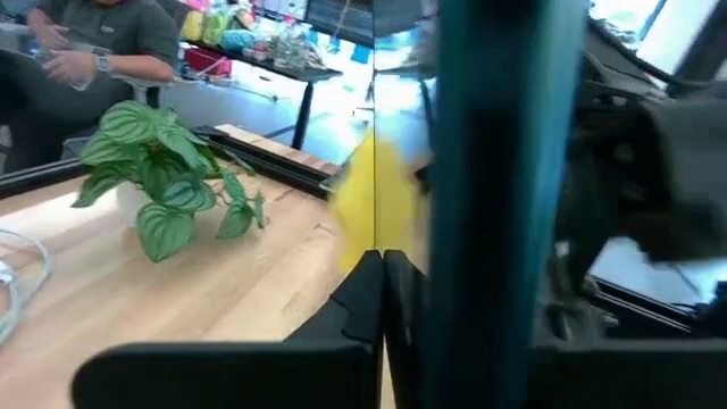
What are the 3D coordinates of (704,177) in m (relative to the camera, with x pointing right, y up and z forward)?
(0.143, 0.013, 0.154)

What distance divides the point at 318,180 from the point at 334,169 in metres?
0.094

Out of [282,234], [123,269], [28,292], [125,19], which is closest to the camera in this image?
[28,292]

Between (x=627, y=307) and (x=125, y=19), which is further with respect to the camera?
(x=125, y=19)

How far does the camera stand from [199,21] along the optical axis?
228.0 cm

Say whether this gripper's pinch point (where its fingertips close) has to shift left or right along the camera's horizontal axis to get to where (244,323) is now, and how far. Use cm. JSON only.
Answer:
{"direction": "left", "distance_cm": 13.6}

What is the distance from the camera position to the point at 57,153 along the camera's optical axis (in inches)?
67.73

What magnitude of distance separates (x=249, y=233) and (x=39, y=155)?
180.4cm

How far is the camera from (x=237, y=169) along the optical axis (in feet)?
2.248

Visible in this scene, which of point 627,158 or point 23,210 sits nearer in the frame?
point 627,158

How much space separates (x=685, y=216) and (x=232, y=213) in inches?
16.63

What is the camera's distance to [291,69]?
2340 millimetres

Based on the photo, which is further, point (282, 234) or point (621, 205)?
point (282, 234)

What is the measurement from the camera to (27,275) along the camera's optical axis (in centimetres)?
35.3

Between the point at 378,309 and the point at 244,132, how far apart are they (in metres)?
0.859

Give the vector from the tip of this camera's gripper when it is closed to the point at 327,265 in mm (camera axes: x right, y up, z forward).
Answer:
(-64, -59, 396)

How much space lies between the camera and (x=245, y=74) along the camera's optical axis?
358.2 centimetres

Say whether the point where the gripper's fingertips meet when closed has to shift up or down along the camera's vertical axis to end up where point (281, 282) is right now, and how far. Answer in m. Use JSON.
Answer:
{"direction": "down", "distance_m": 0.071}

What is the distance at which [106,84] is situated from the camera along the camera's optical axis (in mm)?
1722

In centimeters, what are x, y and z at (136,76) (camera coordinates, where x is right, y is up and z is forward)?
(-108.2, 61.9, 171.6)

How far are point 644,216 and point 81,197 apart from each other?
46.8 cm

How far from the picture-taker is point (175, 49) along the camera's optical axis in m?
1.805

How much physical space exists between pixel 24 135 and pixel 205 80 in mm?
2119

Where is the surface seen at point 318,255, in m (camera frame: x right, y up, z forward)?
(-0.068, -0.066, 0.521)

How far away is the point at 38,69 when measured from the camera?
1.521 meters

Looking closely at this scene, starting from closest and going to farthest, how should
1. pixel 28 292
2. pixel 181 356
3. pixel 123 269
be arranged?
pixel 181 356 → pixel 28 292 → pixel 123 269

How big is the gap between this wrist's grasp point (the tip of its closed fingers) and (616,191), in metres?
0.141
